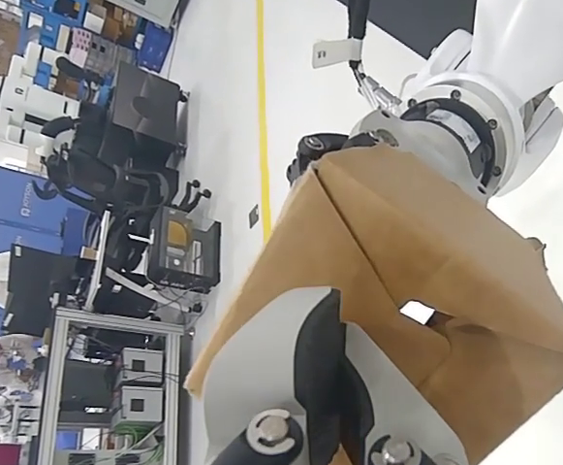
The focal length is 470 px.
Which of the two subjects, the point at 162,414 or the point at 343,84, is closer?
the point at 343,84

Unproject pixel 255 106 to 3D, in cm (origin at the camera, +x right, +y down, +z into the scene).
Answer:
(-16.4, -81.7, 331.7)

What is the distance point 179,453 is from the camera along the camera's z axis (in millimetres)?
3066

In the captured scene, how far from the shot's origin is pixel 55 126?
442.8 cm

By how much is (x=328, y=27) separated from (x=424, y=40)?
1.603 metres

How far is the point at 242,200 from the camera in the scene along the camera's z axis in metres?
3.129

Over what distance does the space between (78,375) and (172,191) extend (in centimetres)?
169.8

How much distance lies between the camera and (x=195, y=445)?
9.543ft

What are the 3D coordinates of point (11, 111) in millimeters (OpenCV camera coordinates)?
(-2336, -1028, 4478)

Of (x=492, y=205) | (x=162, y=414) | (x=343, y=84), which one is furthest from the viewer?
(x=162, y=414)

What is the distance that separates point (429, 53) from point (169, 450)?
2741 mm

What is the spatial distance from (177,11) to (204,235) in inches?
164.37

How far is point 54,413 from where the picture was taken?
2756mm

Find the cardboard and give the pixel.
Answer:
(427, 250)

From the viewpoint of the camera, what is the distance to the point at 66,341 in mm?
3011

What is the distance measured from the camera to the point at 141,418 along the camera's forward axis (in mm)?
2925

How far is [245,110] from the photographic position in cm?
346.5

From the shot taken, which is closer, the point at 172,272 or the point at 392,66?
the point at 392,66
